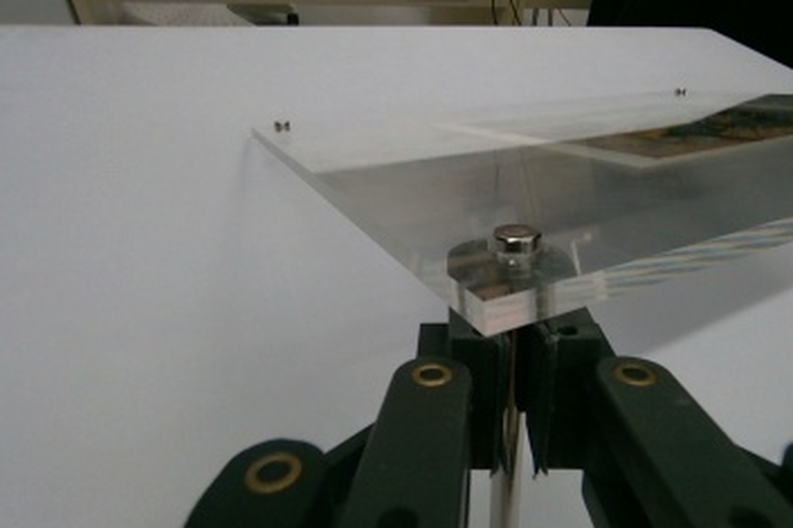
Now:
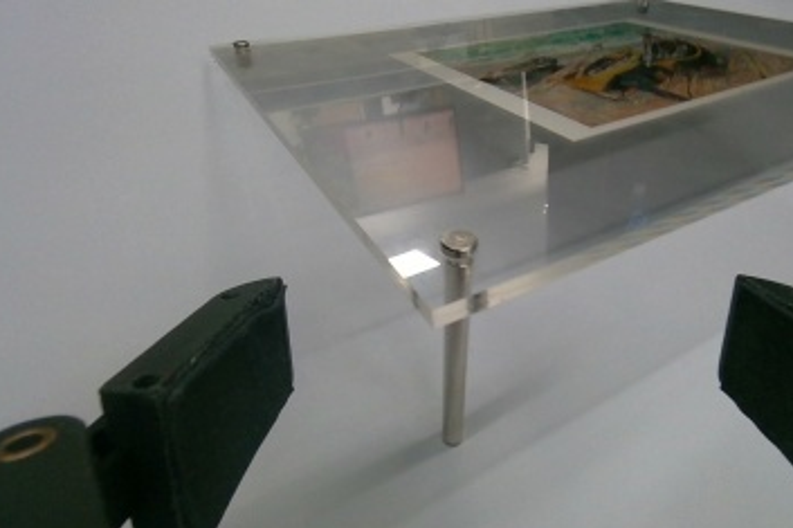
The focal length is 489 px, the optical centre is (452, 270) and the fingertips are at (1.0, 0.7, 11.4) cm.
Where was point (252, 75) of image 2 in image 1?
[292, 145]
